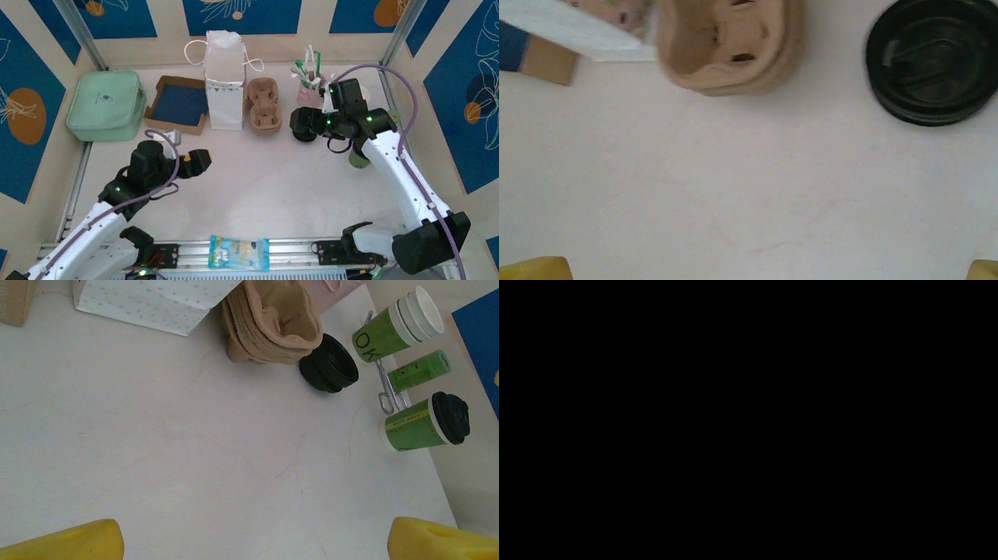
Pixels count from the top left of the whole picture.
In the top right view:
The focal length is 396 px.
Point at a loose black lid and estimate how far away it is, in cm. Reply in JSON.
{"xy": [938, 55], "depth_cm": 26.4}
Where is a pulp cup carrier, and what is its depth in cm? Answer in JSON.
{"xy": [726, 16], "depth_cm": 32.0}
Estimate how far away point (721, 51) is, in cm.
31.6
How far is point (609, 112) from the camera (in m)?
0.415
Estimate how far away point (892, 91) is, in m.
0.255
